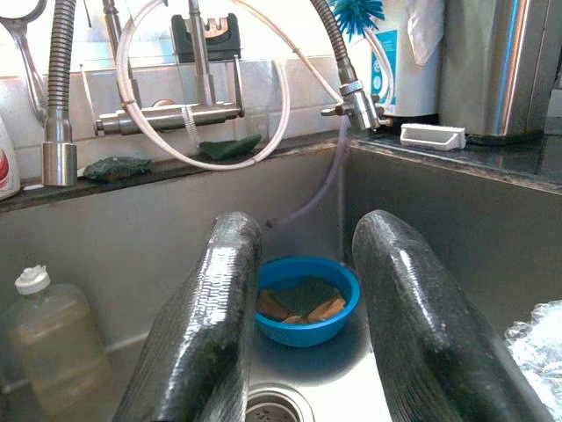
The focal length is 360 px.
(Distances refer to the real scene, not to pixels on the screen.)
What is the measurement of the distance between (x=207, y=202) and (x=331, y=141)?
217mm

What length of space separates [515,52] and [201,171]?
0.40 metres

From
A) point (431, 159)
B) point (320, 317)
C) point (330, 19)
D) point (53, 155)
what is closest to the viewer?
point (53, 155)

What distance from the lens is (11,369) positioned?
397mm

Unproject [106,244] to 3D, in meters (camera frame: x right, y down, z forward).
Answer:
(-0.214, 0.040, 0.428)

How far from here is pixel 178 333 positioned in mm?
56

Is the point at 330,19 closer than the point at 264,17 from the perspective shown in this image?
Yes

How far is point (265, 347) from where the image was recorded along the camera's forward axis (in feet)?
1.50

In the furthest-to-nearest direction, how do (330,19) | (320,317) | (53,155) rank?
(320,317) > (330,19) > (53,155)

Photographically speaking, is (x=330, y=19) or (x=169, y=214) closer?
(x=330, y=19)

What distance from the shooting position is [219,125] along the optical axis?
1.606 ft

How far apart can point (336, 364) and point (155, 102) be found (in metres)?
0.41

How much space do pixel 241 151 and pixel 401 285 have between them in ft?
1.43

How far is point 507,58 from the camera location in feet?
1.33

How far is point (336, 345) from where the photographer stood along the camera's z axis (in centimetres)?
45.2

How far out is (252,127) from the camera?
0.52 metres

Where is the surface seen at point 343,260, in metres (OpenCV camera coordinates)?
(0.107, 0.085, 0.608)

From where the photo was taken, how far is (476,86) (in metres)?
0.43

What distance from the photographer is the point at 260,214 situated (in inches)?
20.52

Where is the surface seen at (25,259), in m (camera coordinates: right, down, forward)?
(-0.287, 0.054, 0.391)

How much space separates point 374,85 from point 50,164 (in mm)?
463

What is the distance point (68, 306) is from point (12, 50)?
30.6 centimetres

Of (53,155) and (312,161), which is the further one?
(312,161)
